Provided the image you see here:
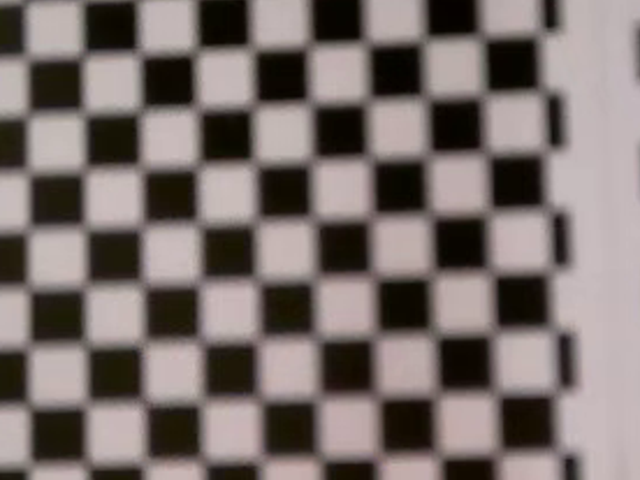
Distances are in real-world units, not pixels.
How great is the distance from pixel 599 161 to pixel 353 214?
31 mm

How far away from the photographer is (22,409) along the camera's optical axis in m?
0.105

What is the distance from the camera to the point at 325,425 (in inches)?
3.91

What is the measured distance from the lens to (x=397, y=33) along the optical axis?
0.100 meters

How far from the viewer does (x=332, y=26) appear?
0.101 metres

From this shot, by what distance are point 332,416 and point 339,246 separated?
0.068 feet

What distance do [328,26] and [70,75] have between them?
0.108ft

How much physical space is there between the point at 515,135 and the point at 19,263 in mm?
64

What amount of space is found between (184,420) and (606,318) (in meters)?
0.053

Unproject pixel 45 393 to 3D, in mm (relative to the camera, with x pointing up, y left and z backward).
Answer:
(-19, 34, -104)

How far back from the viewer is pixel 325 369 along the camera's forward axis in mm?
100

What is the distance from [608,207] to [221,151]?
0.048 m

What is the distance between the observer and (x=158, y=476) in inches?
4.02

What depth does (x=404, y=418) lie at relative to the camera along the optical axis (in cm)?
9.8

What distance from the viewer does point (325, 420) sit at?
0.326ft

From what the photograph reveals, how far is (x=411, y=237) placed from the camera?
9.9cm

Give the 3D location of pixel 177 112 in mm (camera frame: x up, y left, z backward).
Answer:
(16, 18, -103)

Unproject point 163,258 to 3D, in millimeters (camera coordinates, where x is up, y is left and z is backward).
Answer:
(-2, 19, -103)
